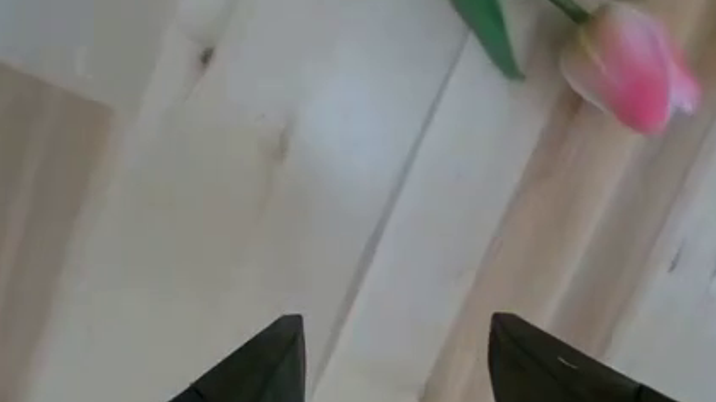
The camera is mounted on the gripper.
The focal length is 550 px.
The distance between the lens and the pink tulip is 17.4 centimetres.
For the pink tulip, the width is 4.0 centimetres.
